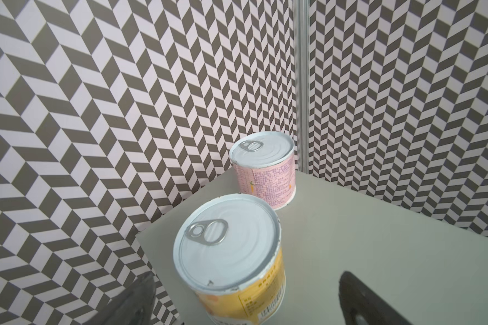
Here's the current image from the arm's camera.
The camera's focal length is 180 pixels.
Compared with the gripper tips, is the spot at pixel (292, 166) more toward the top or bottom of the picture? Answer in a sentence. The spot at pixel (292, 166) is closer to the top edge than the gripper tips.
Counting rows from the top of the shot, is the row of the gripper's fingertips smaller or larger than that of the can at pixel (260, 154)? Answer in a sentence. The row number is larger for the gripper's fingertips.
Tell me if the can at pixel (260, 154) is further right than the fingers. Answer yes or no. Yes.
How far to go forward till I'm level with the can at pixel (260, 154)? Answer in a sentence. Ignoring sideways offset, the can at pixel (260, 154) is ahead of the fingertips along the tool axis by 127 millimetres.
